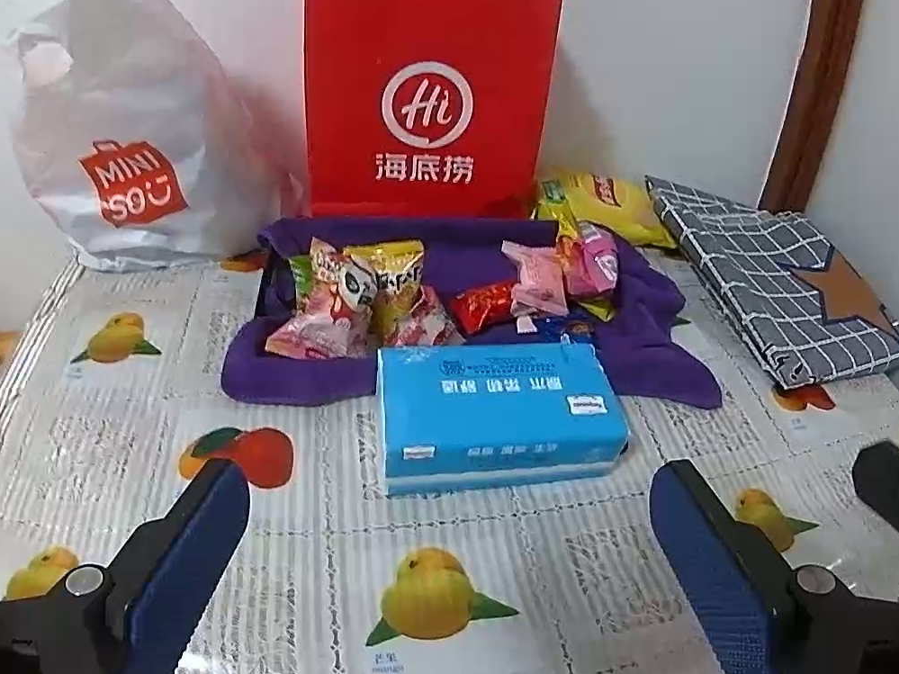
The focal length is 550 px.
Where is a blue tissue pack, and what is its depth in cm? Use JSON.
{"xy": [501, 414], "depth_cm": 33.2}
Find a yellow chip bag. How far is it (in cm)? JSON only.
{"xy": [396, 264], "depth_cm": 41.7}
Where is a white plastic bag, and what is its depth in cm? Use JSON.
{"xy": [136, 150], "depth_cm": 41.4}
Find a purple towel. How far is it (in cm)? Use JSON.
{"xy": [641, 362], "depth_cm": 41.8}
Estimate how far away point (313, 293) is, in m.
0.389
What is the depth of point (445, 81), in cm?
47.2
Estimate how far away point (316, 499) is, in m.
0.336
